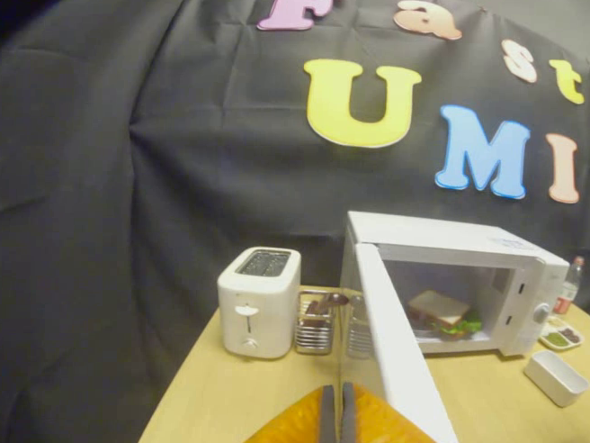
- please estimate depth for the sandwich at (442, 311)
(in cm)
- 53.0 centimetres
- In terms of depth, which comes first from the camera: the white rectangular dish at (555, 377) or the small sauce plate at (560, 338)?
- the white rectangular dish
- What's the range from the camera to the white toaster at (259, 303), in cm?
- 46.7 centimetres
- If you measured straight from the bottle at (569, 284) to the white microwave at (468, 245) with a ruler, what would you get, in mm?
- 521 millimetres
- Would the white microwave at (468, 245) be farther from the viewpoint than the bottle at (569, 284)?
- no
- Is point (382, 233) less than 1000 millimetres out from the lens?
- yes
